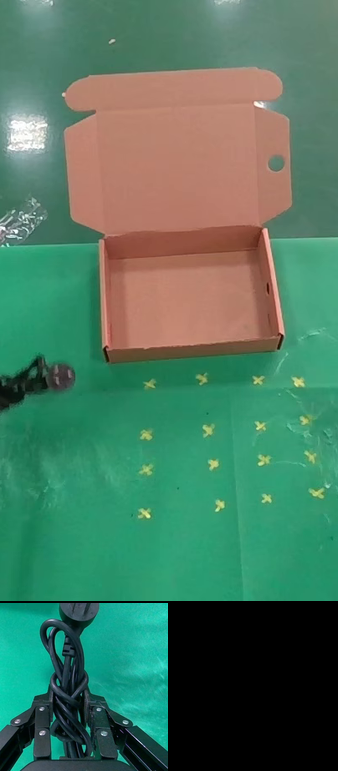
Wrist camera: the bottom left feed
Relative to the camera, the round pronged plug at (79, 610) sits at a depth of 0.126m.
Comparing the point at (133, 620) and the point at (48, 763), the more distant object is the point at (133, 620).
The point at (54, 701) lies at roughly 0.140m from the camera.
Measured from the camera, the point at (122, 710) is 0.227m away.
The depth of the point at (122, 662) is 0.228m.
